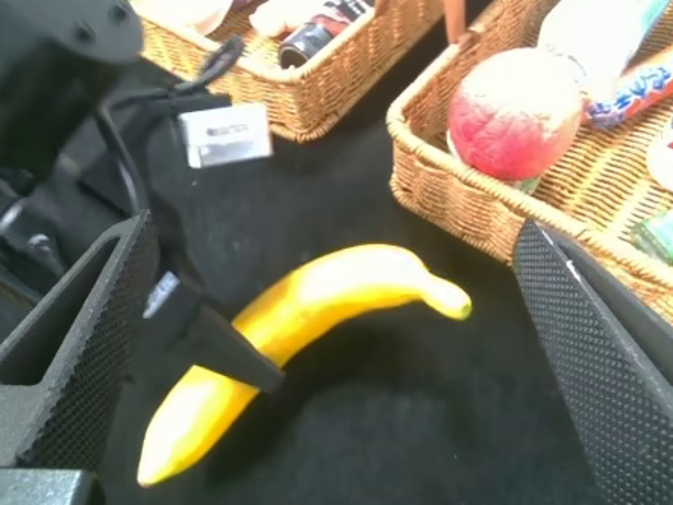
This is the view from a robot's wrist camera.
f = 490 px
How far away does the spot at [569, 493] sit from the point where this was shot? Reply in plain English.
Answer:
That's 253 millimeters.
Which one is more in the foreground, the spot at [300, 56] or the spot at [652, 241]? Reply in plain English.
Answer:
It looks like the spot at [652, 241] is nearer.
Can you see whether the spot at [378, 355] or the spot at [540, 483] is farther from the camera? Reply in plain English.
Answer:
Farther: the spot at [378, 355]
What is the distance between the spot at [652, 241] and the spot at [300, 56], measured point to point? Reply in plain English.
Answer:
Close to 264 millimeters.
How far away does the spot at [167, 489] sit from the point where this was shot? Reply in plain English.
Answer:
276 millimeters from the camera.
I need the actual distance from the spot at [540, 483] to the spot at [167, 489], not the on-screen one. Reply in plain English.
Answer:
Best guess: 203 millimeters.
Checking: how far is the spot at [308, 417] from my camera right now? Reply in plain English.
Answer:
Its depth is about 288 millimeters.
